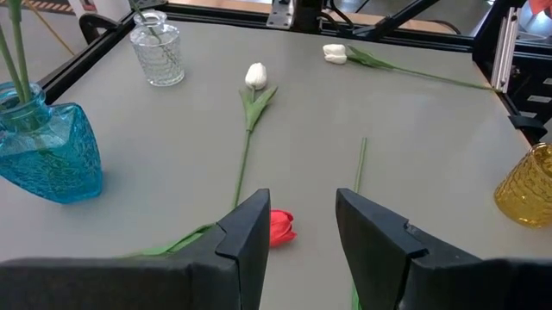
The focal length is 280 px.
In the camera image, which side of the green stem at column 18, row 86 is the gripper on: left or right?
right
As seen in this image, should the gripper go up or down to move away from the green stem at column 18, row 86?
down
is the blue vase at column 48, row 146 to the right of the robot's gripper? Return a boolean.
False
To get to the green stem at column 18, row 86, does the blue vase at column 48, row 146 need to travel up or down in the frame?
up
Would going 80 mm forward take the gripper's fingertips beyond the green stem at column 18, row 86? Return a boolean.
False
